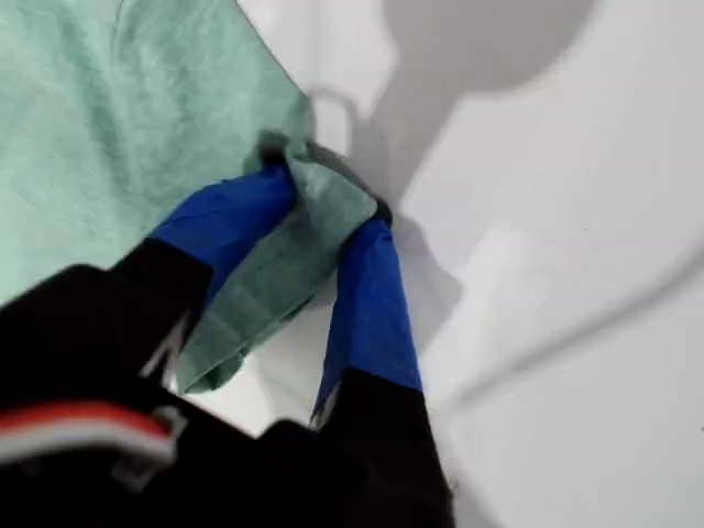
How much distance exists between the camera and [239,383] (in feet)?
0.823

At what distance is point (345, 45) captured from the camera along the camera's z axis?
0.527ft

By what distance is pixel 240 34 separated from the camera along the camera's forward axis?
6.32 inches

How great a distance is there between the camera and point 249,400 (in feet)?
0.815

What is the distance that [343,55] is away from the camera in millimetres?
162

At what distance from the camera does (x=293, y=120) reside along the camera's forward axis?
0.534ft
